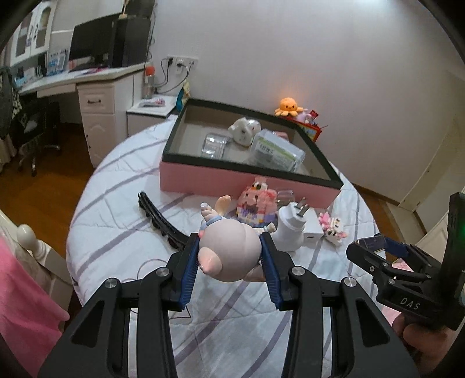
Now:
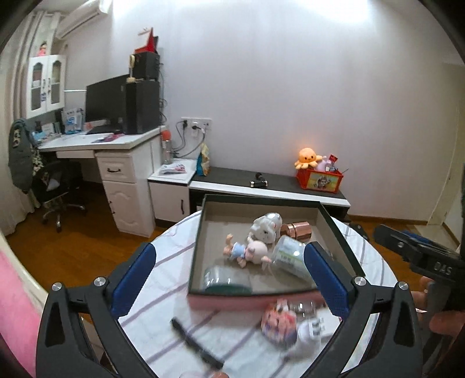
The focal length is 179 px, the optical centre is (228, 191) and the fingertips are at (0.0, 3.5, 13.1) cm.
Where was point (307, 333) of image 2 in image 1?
[289, 214]
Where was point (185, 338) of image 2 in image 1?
[152, 216]
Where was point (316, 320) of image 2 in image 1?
[298, 204]
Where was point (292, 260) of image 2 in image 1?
[271, 150]
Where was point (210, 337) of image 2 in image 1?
[180, 219]
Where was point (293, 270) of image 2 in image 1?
[271, 164]
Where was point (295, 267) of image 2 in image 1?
[273, 160]
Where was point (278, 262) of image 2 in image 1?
[257, 154]
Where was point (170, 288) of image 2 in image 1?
[143, 170]
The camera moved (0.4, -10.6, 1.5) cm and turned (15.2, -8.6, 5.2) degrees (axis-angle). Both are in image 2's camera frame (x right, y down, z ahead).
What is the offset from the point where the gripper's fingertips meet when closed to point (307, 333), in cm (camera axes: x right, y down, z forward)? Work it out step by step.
Match in image 1: (289, 214)
Lens distortion: too large to triangulate
Depth ~ 14.8 cm
Right of the camera ~ 9.4 cm
Down from the camera ~ 17.0 cm
From the fingertips = (right, down, depth) - fingertips = (9.4, 17.0, 14.8) - (0.0, 3.5, 13.1) = (9.4, 13.5, 1.7) cm
Would the fingertips close on that exact spot? no
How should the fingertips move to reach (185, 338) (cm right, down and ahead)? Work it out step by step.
Match in image 1: (152, 216)
Lens distortion: too large to triangulate
Depth ~ 16.7 cm
Right of the camera ~ -5.5 cm
Down from the camera ~ 18.8 cm
From the fingertips = (right, down, depth) - fingertips = (-5.5, 18.8, 16.7) - (0.0, 3.5, 13.1) = (-5.5, 15.3, 3.6) cm
Would the fingertips close on that exact spot? no
